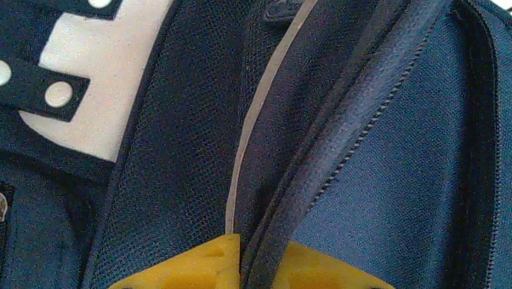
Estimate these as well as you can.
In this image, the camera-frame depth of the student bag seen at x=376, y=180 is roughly 15.5 cm.
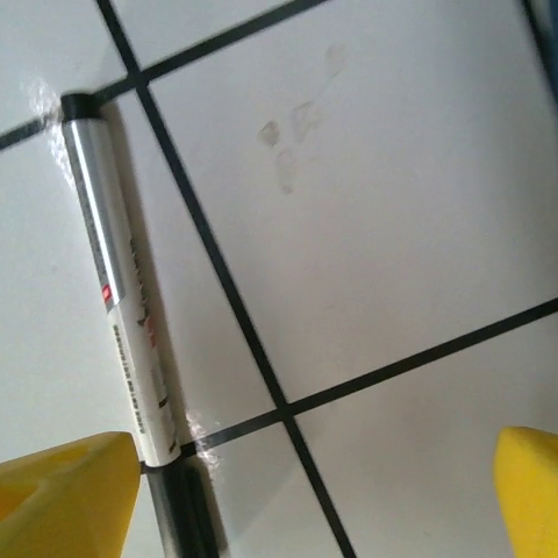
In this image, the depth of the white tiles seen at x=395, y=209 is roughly 12.3 cm.
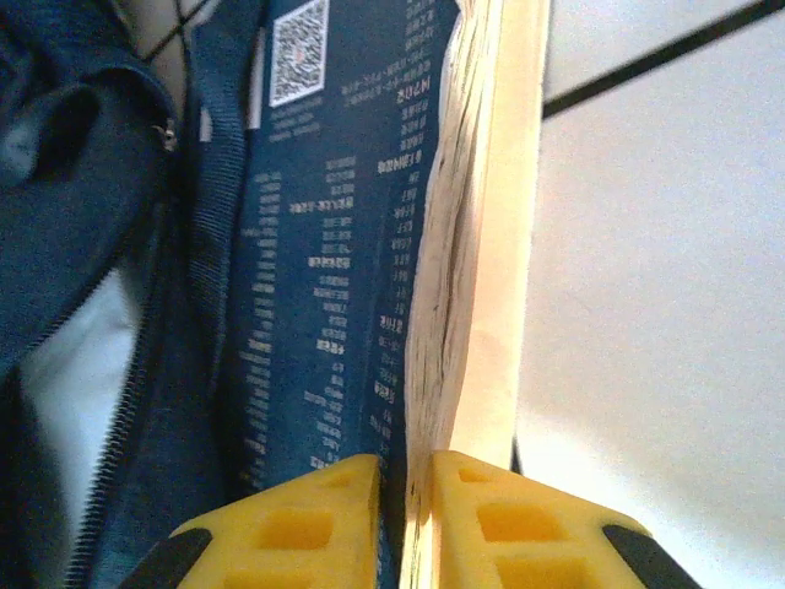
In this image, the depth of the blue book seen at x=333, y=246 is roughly 12.6 cm.
